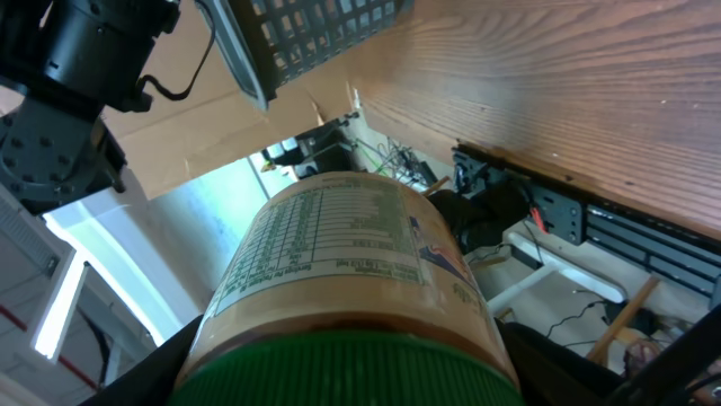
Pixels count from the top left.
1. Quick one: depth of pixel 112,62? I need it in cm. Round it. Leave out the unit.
24
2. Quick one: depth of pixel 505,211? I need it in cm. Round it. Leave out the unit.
49
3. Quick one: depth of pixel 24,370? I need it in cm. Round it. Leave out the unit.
225
